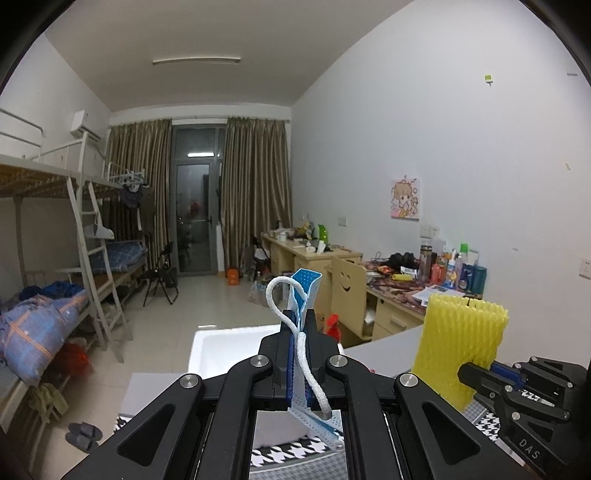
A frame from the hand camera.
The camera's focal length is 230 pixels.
Input: Which has more distance from the camera: pixel [133, 160] or pixel [118, 359]?
Output: pixel [133, 160]
Input: What's the camera's distance to pixel [357, 305]? [m]
Output: 1.22
Input: Say whether pixel [310, 380] is located less than 0.04m from the camera that shot this. (Y/N)
Output: N
Input: What distance separates pixel [231, 315] from the camera? [m]
Output: 2.37
Input: Depth reading at pixel [484, 309]? [m]
Output: 0.11
Input: Check whether the distance from the camera to pixel [131, 200] exceeds 5m. (Y/N)
Output: N
